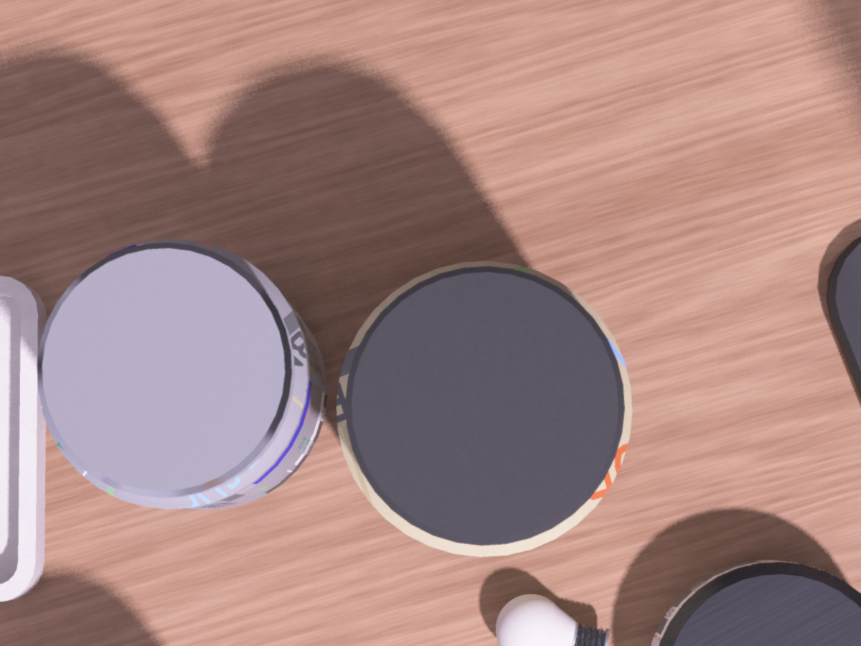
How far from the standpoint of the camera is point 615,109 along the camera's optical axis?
0.794 m

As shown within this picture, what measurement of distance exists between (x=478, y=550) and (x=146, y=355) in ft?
0.376

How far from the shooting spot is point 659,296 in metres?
0.788

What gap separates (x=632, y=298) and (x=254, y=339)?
0.180 meters

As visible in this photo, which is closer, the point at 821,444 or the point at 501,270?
the point at 501,270

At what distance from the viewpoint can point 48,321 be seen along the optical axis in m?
0.661

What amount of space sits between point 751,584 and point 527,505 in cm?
13.0

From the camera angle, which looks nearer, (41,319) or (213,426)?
(213,426)

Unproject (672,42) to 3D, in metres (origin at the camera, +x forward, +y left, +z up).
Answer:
(0.796, -0.087, 0.100)

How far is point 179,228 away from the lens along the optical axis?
2.599ft

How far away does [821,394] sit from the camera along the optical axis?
0.784m

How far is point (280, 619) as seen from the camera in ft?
2.559

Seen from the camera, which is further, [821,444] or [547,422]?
[821,444]

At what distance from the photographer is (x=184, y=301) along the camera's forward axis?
2.163 feet

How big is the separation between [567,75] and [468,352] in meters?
0.178

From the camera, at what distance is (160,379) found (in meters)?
0.657

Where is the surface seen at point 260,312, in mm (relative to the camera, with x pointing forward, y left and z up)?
(659, 50, 3)

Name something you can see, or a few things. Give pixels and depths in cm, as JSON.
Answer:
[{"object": "jar", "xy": [181, 377], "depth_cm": 65.7}]
